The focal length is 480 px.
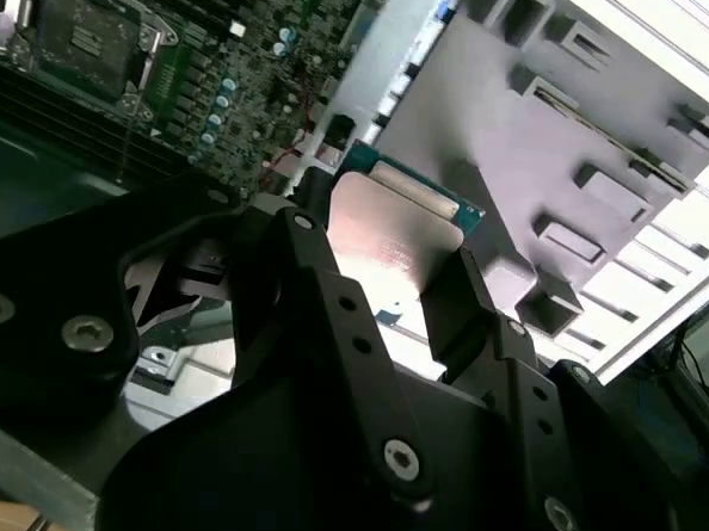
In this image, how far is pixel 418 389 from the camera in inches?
3.34

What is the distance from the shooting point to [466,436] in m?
0.08

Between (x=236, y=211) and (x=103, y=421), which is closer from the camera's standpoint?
(x=103, y=421)

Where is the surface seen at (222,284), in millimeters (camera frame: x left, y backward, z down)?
(30, -107, 4)

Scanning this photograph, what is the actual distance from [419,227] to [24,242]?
0.10 metres

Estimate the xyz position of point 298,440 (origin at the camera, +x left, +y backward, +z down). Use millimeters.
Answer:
(8, -68, 25)

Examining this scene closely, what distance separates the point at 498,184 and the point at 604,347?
214 mm

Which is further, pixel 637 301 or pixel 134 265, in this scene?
pixel 637 301

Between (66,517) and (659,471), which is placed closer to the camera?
(66,517)

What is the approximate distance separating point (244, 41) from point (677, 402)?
1.22m

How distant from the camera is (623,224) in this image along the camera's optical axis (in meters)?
0.37

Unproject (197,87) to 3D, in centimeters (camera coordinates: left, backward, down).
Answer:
(10.4, -30.9, -11.8)

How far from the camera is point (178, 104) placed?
0.32 meters

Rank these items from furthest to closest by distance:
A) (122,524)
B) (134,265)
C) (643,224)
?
(643,224) > (134,265) > (122,524)

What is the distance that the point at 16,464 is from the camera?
56 millimetres

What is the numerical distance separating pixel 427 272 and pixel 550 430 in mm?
71

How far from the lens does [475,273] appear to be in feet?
0.46

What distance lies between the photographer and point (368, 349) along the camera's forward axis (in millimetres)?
79

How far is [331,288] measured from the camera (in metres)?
0.09

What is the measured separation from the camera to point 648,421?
173.4cm

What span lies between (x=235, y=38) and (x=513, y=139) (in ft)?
0.66

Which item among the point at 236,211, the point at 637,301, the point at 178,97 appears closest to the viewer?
the point at 236,211

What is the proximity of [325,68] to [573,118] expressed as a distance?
175 mm
